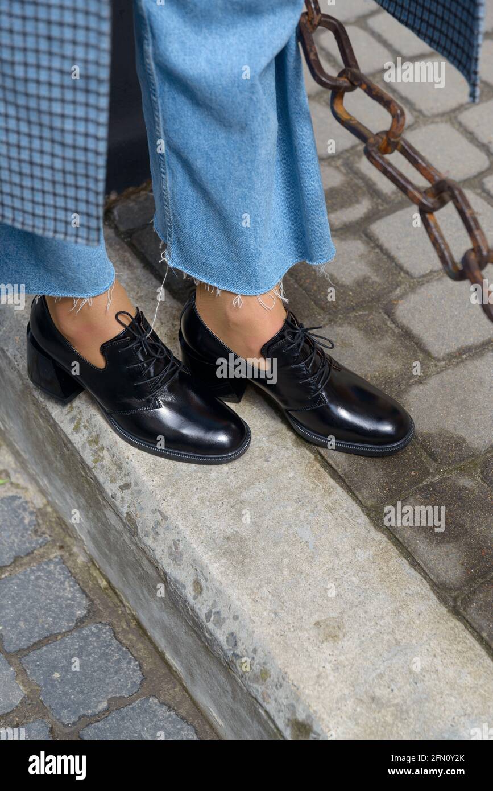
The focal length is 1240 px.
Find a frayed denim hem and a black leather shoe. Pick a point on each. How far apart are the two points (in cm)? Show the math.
Frayed denim hem: at (231, 286), depth ≈ 111.7 cm
Black leather shoe: at (301, 387), depth ≈ 116.6 cm
Gap across the image ≈ 11.2 cm
Depth gap = 116.6 − 111.7 = 4.9 cm
Straight-line distance = √(gap across the image² + depth gap²) = √(11.2² + 4.9²) = 12.2 cm
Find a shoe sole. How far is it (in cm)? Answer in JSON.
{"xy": [340, 444], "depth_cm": 119.0}
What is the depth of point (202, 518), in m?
1.123
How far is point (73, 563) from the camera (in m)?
1.278
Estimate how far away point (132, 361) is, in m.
1.146
